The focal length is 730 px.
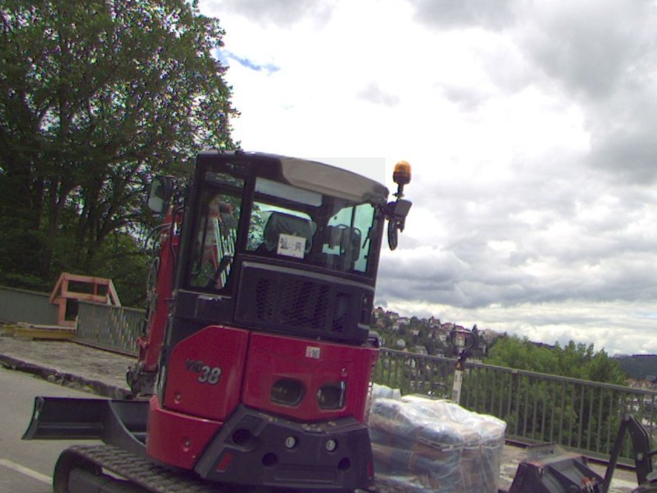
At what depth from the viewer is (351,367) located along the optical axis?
4.65m

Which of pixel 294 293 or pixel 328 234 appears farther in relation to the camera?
pixel 328 234

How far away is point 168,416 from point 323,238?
6.15 feet

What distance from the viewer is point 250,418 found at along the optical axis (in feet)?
14.2

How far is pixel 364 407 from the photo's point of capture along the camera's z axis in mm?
4808

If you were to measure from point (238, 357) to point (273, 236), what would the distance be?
74cm

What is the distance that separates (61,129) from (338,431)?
81.0ft

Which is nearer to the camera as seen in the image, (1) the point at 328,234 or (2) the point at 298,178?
(2) the point at 298,178

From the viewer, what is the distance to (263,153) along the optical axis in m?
4.60

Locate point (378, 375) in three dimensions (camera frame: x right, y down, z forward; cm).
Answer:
(36, 87, 512)

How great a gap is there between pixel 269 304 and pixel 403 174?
49.6 inches

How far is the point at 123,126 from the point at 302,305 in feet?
67.7

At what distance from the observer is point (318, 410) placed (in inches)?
177

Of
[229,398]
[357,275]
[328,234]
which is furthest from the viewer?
[328,234]

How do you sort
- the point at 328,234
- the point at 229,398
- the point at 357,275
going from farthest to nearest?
the point at 328,234 → the point at 357,275 → the point at 229,398

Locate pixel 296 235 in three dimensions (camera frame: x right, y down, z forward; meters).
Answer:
(-0.19, -0.06, 4.67)

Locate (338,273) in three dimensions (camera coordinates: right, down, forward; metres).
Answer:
(0.07, 0.17, 4.61)

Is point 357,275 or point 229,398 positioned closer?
point 229,398

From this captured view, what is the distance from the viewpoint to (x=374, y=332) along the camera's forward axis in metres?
4.99

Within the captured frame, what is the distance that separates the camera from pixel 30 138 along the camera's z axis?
23975mm

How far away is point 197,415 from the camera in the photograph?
4.51m

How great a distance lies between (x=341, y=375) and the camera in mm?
4585

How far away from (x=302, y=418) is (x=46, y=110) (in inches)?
1049
